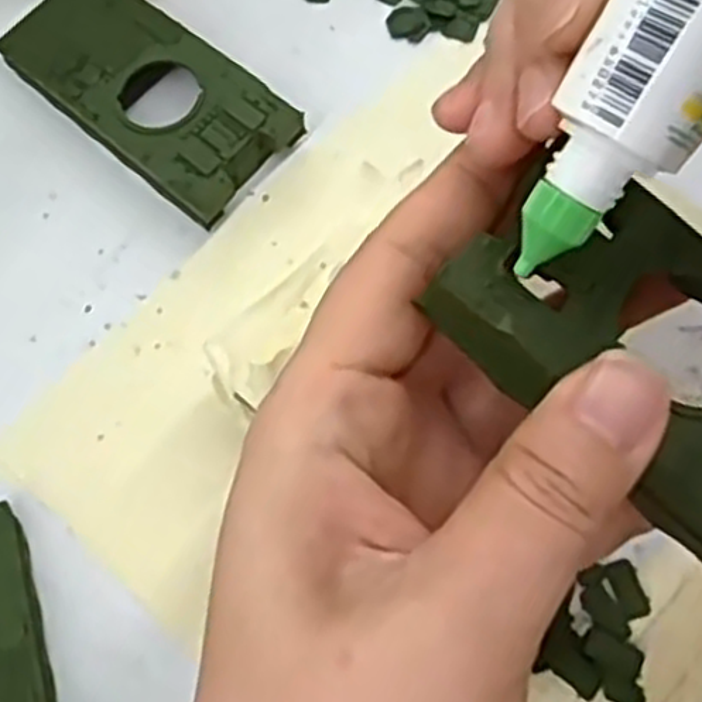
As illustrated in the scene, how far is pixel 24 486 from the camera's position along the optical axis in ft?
0.906

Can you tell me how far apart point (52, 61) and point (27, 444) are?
0.126 m

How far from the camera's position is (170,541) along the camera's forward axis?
272 millimetres

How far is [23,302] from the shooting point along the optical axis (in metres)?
0.294

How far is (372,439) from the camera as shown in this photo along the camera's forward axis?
17.5 cm

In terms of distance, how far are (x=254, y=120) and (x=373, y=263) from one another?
0.123 m

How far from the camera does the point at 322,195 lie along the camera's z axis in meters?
0.302

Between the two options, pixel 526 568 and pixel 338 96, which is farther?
pixel 338 96

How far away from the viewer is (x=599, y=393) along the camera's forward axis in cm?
16.7

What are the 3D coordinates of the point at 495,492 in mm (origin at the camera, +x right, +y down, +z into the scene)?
(23, 22, 164)

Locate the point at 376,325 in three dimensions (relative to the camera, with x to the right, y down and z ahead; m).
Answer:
(0.004, -0.005, 0.180)

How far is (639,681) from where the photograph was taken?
264mm

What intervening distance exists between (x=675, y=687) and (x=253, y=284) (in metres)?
0.153

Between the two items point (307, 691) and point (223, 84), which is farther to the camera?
point (223, 84)

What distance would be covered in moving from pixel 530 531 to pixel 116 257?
0.595 feet

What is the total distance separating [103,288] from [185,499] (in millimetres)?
71

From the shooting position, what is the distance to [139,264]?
0.297m

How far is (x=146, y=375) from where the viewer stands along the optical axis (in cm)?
28.8

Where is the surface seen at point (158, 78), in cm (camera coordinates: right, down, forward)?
(-6.3, -8.9, 30.1)
